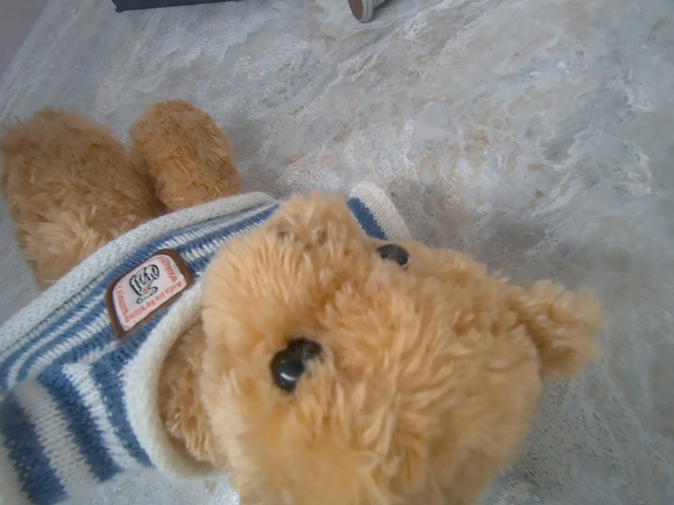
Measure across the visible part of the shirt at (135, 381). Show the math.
Actual size ≈ 9.3 cm
Opposite edges: (96, 250), (162, 470)
Size in pixels = √((162 - 96)² + (470 - 250)²) = 230 px
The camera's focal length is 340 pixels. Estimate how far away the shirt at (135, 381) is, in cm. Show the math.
Distance from the camera = focal length · actual size / size in pixels = 340 · 9.3 / 230 = 13.7 cm
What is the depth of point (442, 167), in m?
0.228
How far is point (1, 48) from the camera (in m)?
0.507
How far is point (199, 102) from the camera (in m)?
0.325
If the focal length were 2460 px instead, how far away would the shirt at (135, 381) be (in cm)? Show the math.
Distance from the camera = focal length · actual size / size in pixels = 2460 · 9.3 / 230 = 99.5 cm
